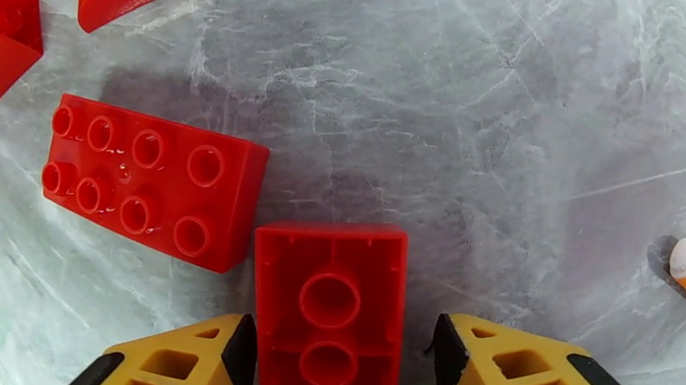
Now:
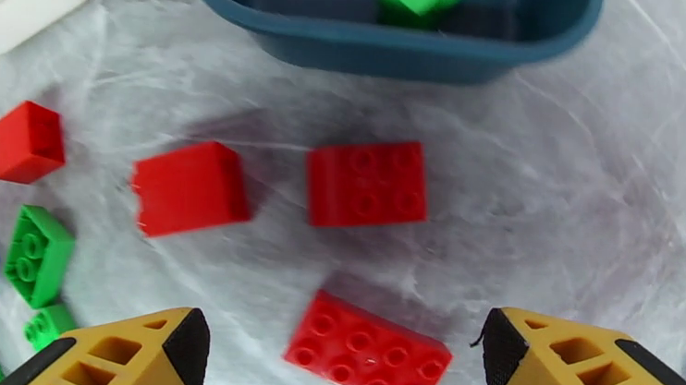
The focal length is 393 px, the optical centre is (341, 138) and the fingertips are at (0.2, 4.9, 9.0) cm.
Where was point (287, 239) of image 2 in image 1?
[70, 58]
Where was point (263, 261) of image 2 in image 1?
[52, 94]
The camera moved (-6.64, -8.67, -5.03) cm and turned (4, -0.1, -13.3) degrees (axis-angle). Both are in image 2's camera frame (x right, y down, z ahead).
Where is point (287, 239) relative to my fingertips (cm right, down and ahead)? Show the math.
In image 1: (70, 58)
Lens distortion: too large to triangulate
Estimated depth ≈ 16.5 cm
Right of the camera ≈ -2.3 cm
Down from the camera ≈ 4.4 cm
From the fingertips = (right, down, depth) - fingertips = (-2.3, 4.4, 16.5) - (0.2, 4.9, 9.0) = (-2.5, -0.5, 7.5) cm
Is that point where the fingertips would close? no
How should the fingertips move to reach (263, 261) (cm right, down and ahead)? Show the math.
In image 1: (52, 94)
Lens distortion: too large to triangulate
Estimated depth ≈ 16.3 cm
Right of the camera ≈ -3.4 cm
Down from the camera ≈ 5.4 cm
From the fingertips = (right, down, depth) - fingertips = (-3.4, 5.4, 16.3) - (0.2, 4.9, 9.0) = (-3.6, 0.5, 7.3) cm
Is that point where the fingertips would close? no
